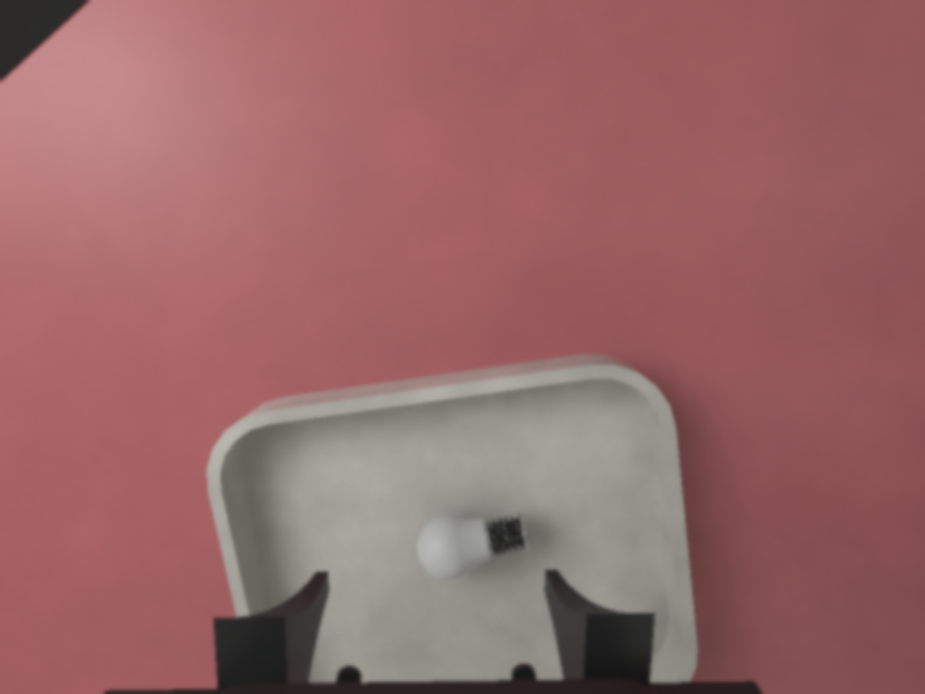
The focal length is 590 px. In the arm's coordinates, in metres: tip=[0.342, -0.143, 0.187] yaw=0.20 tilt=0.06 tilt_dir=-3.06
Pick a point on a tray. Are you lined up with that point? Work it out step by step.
Tray: pixel (465, 467)
Going straight down, the gripper lands at: (452, 456)
Error right in the image ≈ 0.005 m
Error up in the image ≈ -0.005 m
Image right, in the arm's axes = (cos(yaw), sin(yaw)) = (cos(0.20), sin(0.20)) = (0.980, 0.199)
Image up, in the arm's axes = (-sin(yaw), cos(yaw)) = (-0.199, 0.980)
Move = error right × image right + error up × image up = 0.005 × (0.980, 0.199) + (-0.005) × (-0.199, 0.980) = (0.006, -0.004) m
Target = tip + move = (0.342, -0.143) + (0.006, -0.004) = (0.348, -0.147) m
Distance to move = √(0.006² + (-0.004)²) = 0.007 m
Lined up (within 0.02 m)? 0.007 < 0.02, so yes
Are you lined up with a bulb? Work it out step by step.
Bulb: pixel (467, 543)
Going straight down, the gripper lands at: (452, 456)
Error right in the image ≈ 0.007 m
Error up in the image ≈ -0.030 m
Image right, in the arm's axes = (cos(yaw), sin(yaw)) = (cos(0.20), sin(0.20)) = (0.980, 0.199)
Image up, in the arm's axes = (-sin(yaw), cos(yaw)) = (-0.199, 0.980)
Move = error right × image right + error up × image up = 0.007 × (0.980, 0.199) + (-0.030) × (-0.199, 0.980) = (0.013, -0.028) m
Target = tip + move = (0.342, -0.143) + (0.013, -0.028) = (0.355, -0.171) m
Distance to move = √(0.013² + (-0.028)²) = 0.031 m
Lined up (within 0.02 m)? 0.031 ≥ 0.02, so no
